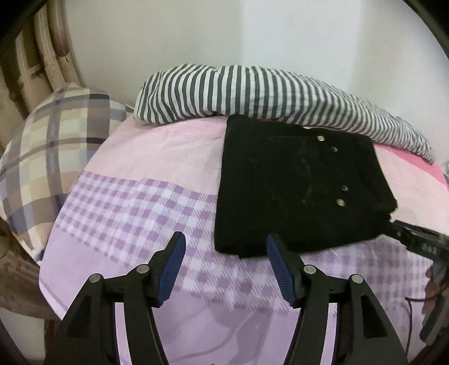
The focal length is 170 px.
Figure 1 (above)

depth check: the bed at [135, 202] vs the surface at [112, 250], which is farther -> the bed at [135, 202]
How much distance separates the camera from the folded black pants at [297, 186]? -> 19 centimeters
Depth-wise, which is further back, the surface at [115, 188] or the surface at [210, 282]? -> the surface at [115, 188]
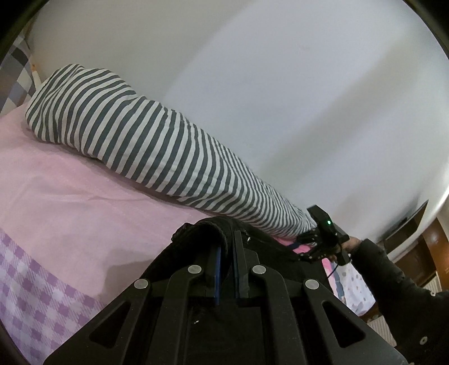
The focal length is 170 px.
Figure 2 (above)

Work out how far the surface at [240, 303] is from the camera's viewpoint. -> 6 centimeters
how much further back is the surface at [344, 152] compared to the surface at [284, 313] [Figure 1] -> 6 centimeters
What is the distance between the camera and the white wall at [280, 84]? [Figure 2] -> 34 centimeters
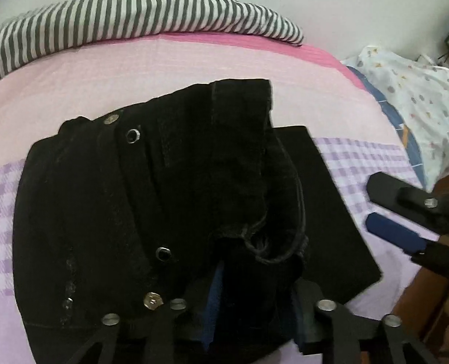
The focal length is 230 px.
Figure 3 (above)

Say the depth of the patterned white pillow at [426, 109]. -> 59 centimeters
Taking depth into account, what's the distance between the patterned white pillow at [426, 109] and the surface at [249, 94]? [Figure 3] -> 94 centimeters
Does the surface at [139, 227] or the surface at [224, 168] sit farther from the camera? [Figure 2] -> the surface at [224, 168]
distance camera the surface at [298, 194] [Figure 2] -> 59 centimeters
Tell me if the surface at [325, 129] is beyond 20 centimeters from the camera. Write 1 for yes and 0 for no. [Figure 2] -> 1
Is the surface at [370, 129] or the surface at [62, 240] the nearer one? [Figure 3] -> the surface at [62, 240]
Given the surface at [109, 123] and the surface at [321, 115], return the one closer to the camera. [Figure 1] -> the surface at [321, 115]
